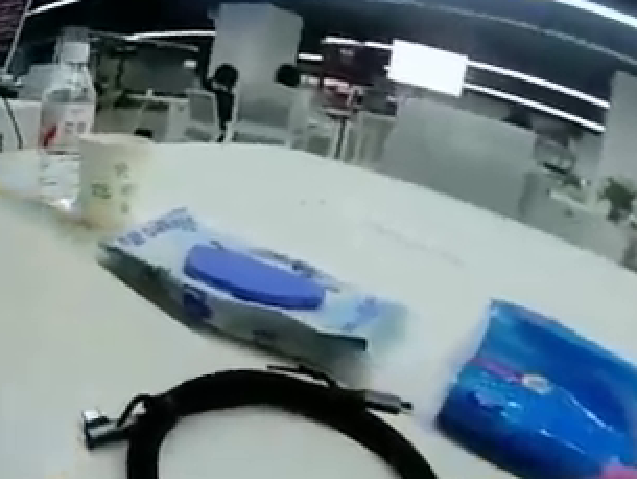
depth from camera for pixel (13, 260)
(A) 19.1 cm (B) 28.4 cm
B
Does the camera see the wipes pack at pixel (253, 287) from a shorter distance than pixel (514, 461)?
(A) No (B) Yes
A
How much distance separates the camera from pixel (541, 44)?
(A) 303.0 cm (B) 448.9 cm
B
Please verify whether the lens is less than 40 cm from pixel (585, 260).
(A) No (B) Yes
A
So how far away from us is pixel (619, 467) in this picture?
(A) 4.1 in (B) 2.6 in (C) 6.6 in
C
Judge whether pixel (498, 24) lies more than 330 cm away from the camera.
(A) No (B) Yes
B
